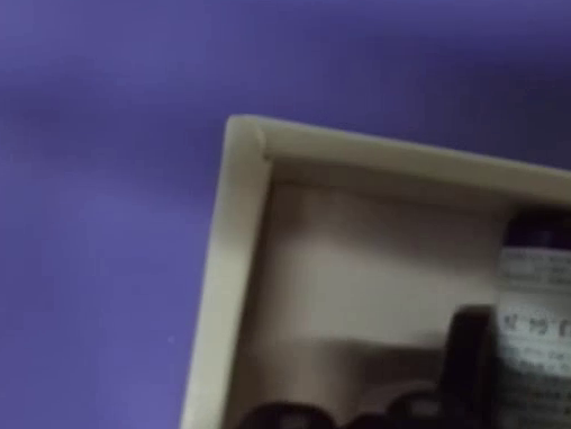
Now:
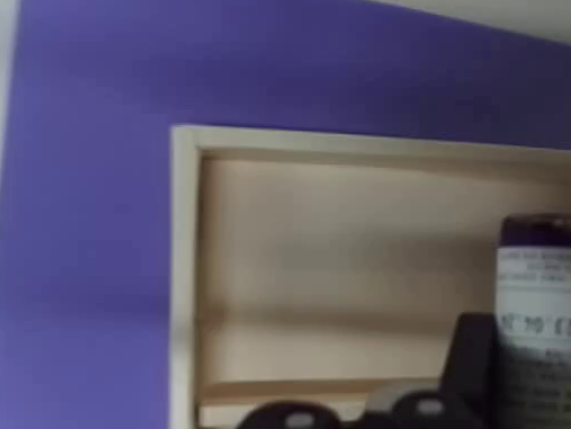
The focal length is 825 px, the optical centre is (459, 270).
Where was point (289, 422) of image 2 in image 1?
on the gripper
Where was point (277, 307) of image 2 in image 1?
out of view
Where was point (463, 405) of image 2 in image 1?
on the gripper
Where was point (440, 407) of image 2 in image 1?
on the gripper
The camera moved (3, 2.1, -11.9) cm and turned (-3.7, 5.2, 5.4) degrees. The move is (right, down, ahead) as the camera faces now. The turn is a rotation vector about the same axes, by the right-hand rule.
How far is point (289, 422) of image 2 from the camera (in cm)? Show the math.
In image 1: it moves with the camera, so can't triangulate
Depth ≈ 11.6 cm
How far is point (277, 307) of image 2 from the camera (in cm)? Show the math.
In image 1: out of view, so can't triangulate
Depth ≈ 28.1 cm
